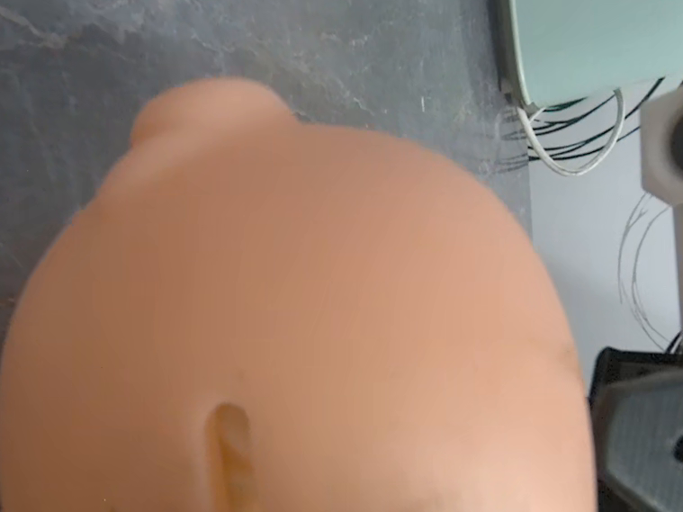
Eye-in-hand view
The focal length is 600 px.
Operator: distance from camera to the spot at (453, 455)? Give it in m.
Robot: 0.069 m
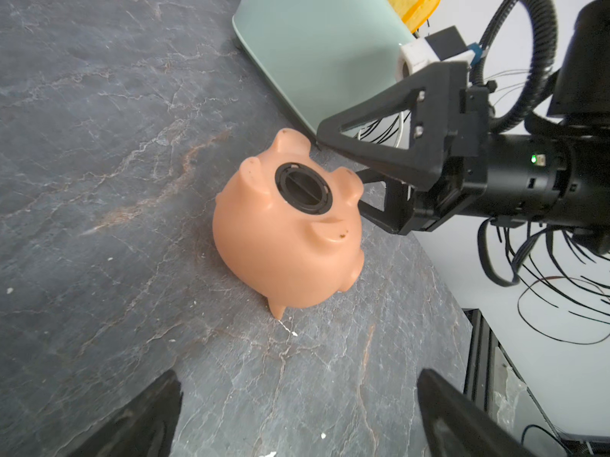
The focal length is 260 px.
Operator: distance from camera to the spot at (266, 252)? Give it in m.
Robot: 0.161 m
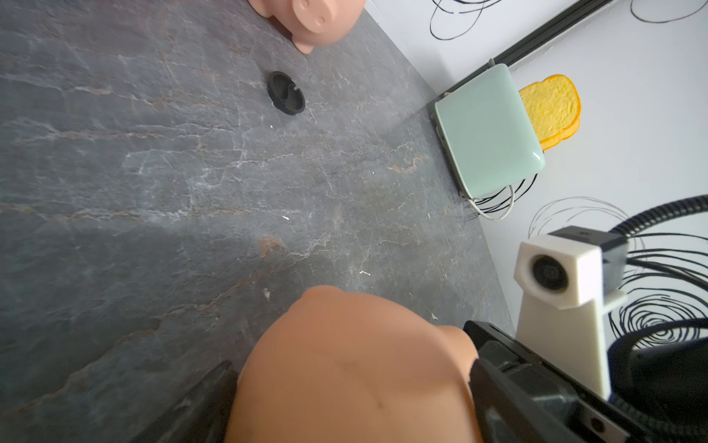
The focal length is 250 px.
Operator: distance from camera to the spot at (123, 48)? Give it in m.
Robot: 0.133 m
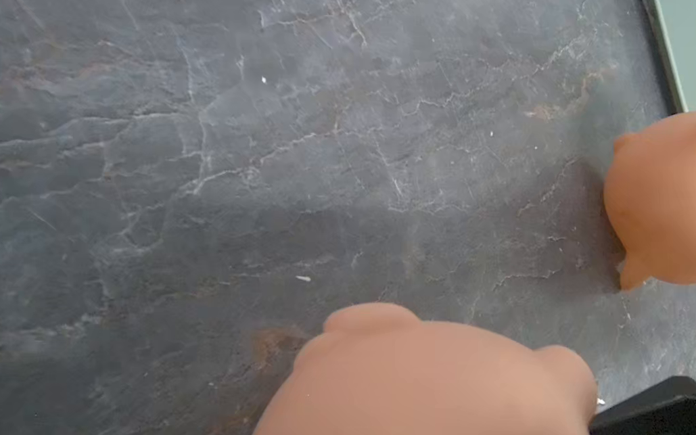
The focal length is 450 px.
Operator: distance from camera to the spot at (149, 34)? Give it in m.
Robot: 0.172 m
